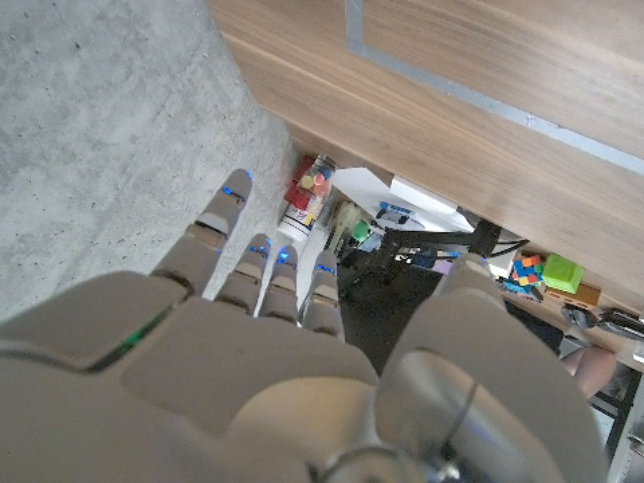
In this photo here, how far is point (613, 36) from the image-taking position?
0.659 feet

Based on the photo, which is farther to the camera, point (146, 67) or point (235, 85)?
point (235, 85)

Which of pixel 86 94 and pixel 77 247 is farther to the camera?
pixel 77 247

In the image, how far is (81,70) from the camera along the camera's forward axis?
0.328 m

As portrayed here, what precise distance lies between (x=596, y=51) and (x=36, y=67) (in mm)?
477

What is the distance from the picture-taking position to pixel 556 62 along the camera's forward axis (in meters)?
0.236

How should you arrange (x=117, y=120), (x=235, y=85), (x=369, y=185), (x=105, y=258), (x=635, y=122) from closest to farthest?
(x=635, y=122), (x=117, y=120), (x=105, y=258), (x=235, y=85), (x=369, y=185)

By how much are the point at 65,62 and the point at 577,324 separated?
4.072 feet

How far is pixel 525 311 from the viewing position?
1219 millimetres

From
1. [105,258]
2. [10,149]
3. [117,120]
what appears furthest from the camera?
[105,258]

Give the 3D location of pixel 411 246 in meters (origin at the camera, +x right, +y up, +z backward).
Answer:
(0.229, -0.012, -0.745)

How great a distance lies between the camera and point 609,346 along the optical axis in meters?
1.021

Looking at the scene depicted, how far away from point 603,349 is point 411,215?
1002 mm

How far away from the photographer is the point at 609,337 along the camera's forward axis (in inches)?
35.68

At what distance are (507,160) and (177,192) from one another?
20.30 inches

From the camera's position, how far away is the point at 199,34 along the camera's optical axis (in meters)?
0.435

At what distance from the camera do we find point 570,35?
0.215 metres

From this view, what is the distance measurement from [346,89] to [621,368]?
267.3cm

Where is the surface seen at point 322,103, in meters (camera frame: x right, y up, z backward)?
(0.003, 0.204, -0.484)

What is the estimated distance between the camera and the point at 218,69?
495 millimetres

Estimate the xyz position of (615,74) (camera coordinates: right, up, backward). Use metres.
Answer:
(0.226, 0.119, -0.220)

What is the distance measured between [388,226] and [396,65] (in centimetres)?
65.7

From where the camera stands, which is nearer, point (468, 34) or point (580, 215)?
point (468, 34)
